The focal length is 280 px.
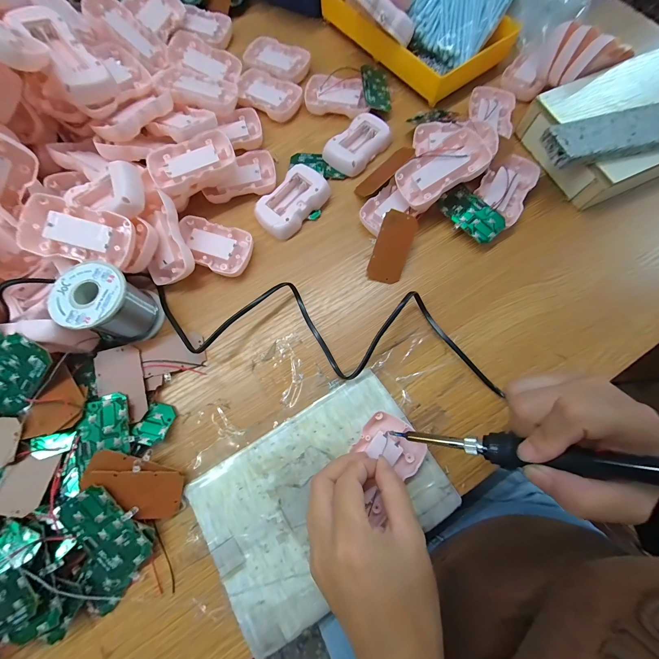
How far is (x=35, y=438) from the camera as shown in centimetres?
23.9

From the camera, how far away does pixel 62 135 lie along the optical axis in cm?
32.7

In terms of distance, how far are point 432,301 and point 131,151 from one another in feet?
1.20

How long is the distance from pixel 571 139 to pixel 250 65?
15.94 inches

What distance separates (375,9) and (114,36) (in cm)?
31.1

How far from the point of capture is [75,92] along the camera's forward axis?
0.905 ft

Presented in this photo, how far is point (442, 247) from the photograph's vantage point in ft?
1.03

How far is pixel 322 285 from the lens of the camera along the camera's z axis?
1.004 ft

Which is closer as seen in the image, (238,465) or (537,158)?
(238,465)

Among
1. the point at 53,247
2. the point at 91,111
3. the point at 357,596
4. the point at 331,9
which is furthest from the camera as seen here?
the point at 331,9

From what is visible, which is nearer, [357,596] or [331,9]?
[357,596]

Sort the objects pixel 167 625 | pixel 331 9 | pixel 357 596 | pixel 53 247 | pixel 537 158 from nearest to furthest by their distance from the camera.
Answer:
pixel 357 596 < pixel 167 625 < pixel 53 247 < pixel 537 158 < pixel 331 9

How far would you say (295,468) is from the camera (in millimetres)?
251

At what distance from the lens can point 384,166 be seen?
13.09 inches

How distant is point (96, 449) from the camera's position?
23.8cm

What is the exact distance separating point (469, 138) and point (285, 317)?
0.872ft

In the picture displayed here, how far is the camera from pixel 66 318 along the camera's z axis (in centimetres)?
23.3

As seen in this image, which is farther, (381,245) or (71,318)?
(381,245)

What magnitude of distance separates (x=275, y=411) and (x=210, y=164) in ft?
0.88

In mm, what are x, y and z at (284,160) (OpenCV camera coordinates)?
(-58, -217, 360)

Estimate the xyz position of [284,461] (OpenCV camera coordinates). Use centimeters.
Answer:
(-4.0, 11.9, 25.3)

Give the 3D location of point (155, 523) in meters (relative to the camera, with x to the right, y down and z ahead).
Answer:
(-0.149, 0.166, 0.240)

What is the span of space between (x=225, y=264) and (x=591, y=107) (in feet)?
1.43
